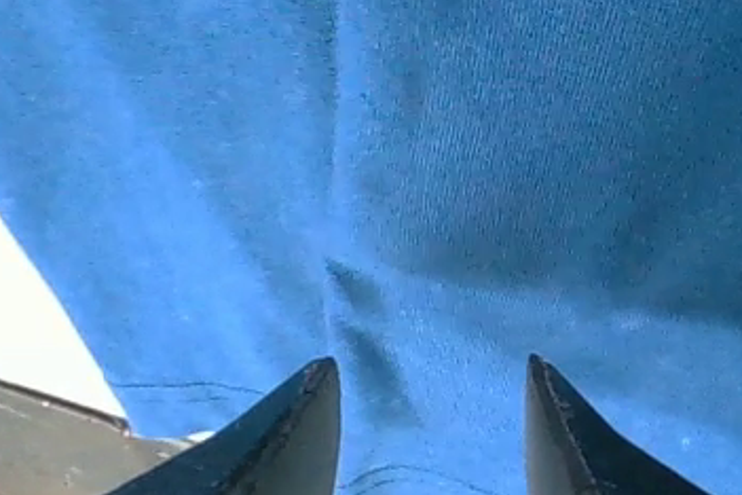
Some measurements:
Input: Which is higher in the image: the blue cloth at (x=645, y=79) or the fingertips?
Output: The blue cloth at (x=645, y=79)
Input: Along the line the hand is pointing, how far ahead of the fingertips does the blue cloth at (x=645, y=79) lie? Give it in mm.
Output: 11 mm
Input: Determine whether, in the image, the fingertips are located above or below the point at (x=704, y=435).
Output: Above
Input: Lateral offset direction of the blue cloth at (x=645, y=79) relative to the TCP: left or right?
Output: Right
